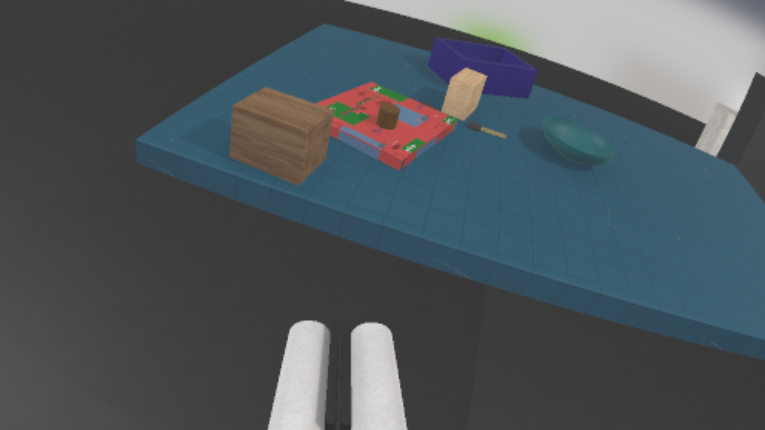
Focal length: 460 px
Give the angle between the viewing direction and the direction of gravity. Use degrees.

54

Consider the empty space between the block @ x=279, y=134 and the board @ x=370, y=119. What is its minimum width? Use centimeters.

4.2

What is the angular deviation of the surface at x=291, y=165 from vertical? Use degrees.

0

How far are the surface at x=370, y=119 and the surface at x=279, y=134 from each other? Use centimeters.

14.9

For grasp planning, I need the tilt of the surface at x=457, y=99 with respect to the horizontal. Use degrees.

90

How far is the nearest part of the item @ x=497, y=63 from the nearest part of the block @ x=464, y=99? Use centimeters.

3.1

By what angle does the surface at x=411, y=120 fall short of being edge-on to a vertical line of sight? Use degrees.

90

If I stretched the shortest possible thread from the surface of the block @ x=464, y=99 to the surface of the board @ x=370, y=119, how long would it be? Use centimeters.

3.1

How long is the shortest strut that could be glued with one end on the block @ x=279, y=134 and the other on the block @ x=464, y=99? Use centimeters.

22.1

